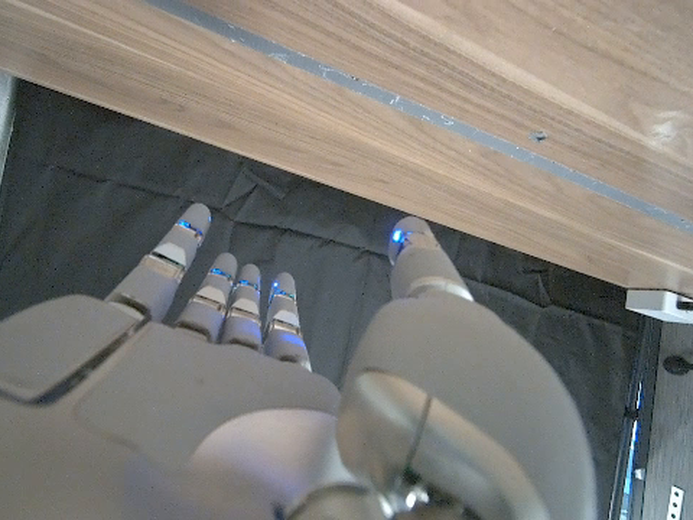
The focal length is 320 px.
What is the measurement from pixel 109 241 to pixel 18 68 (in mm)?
258

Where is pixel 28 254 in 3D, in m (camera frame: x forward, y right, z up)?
(0.488, -0.557, 0.009)

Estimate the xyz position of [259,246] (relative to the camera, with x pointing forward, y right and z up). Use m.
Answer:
(0.616, -0.176, 0.025)

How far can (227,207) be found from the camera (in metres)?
0.588

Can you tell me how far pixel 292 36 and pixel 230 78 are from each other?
99 mm

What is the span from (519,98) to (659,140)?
13.3 cm

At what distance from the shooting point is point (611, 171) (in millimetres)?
386

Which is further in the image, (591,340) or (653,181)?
(591,340)

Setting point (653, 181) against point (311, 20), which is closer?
point (311, 20)

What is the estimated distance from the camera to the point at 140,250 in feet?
1.787

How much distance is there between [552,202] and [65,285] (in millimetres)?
790

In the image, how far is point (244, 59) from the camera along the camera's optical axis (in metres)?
0.300

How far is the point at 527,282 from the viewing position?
87.0 cm

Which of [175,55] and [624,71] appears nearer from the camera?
[624,71]

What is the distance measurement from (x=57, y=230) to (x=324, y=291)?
503 mm

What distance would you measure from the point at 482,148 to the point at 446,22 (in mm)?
166

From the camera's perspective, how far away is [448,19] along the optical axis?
0.238m

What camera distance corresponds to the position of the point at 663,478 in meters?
1.626

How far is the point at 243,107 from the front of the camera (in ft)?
1.233

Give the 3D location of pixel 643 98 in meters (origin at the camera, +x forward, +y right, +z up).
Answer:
(0.285, 0.225, 0.114)

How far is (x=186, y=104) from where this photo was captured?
387mm

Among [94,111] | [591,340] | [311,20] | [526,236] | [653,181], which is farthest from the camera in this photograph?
[591,340]

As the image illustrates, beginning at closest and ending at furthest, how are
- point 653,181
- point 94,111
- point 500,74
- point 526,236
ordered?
1. point 500,74
2. point 653,181
3. point 94,111
4. point 526,236
